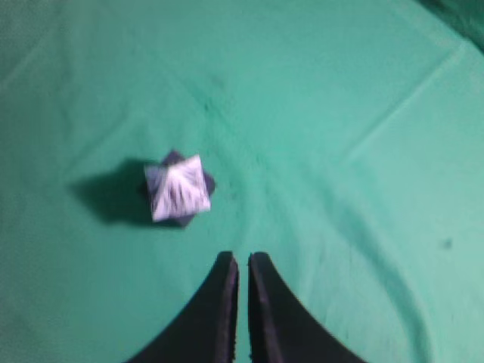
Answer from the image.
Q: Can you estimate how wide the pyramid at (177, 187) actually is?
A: about 58 millimeters
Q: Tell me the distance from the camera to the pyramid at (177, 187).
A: about 367 millimeters
